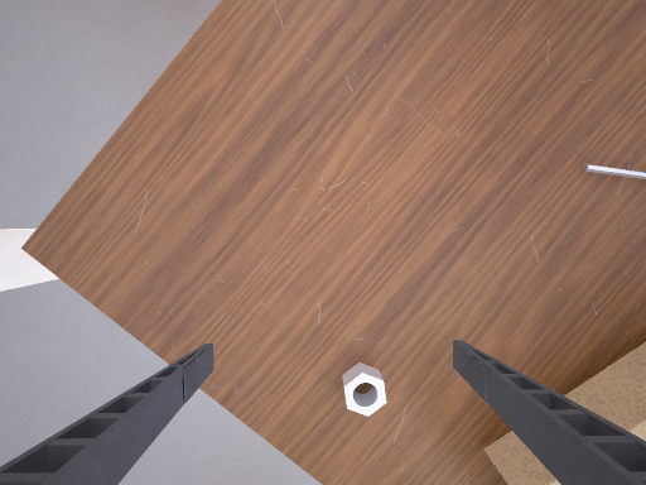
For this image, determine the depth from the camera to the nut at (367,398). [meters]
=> 0.228 meters.
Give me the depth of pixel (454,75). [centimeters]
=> 21.9 centimeters.
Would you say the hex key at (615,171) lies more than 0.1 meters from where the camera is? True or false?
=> True.
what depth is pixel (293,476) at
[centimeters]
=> 99.8 centimeters.
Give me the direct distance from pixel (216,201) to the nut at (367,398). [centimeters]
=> 20.7 centimeters.
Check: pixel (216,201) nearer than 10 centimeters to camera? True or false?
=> False.
